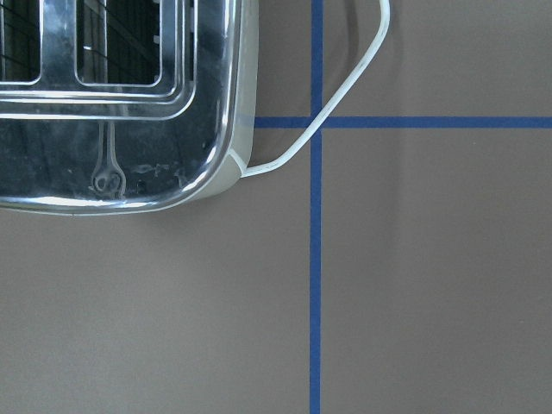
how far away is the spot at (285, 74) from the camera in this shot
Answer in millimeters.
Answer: 348
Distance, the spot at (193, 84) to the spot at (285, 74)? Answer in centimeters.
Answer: 19.1
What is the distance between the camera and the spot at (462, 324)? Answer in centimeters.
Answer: 36.8
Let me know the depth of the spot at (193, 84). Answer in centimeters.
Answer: 17.3
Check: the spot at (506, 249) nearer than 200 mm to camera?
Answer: no
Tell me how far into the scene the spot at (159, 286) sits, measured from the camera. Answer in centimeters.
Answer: 36.4
